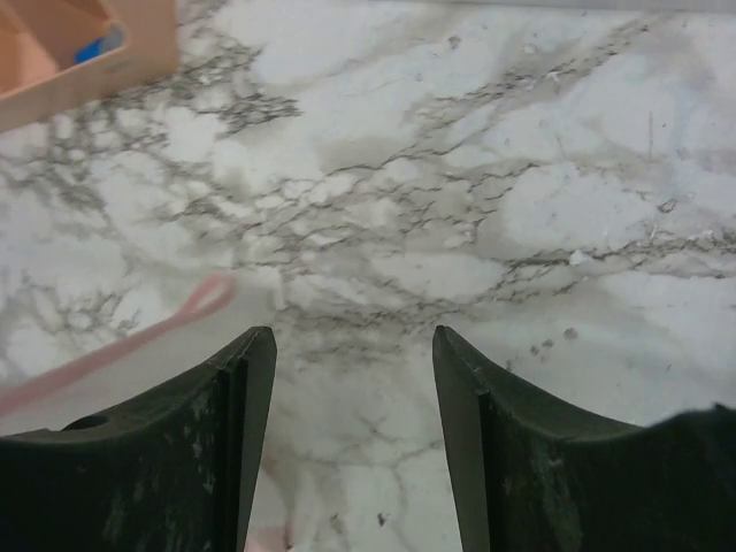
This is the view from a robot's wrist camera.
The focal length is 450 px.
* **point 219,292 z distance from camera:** 32.3 centimetres
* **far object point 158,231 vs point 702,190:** point 158,231
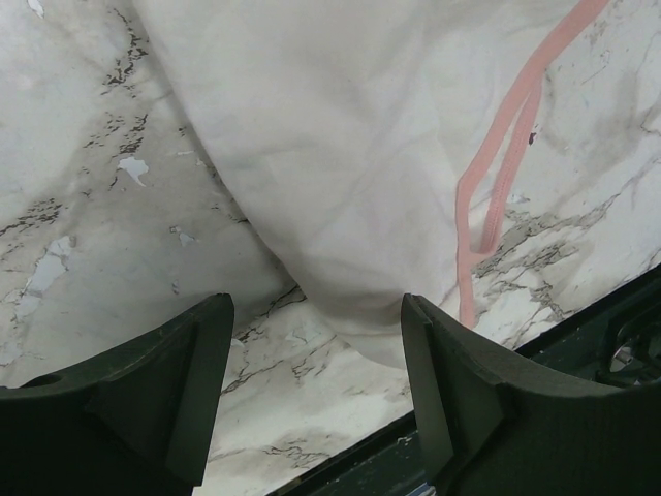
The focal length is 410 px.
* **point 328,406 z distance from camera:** 20.3 centimetres
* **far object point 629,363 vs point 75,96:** point 629,363
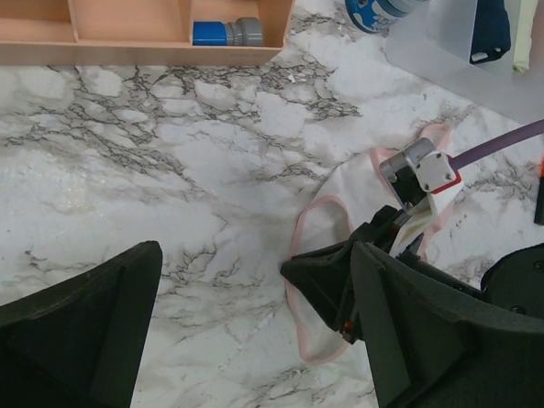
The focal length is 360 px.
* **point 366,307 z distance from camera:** 12.7 centimetres
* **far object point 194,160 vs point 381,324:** point 194,160
